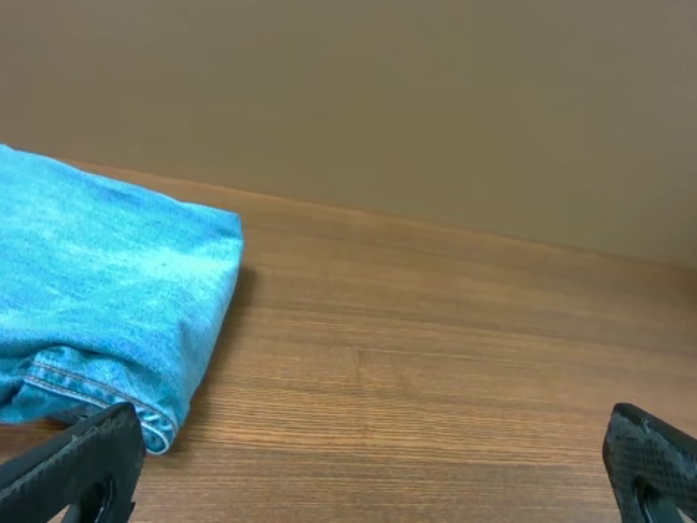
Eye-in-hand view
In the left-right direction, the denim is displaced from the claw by 20.1 cm to the left.
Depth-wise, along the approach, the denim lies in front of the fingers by 20.4 cm.
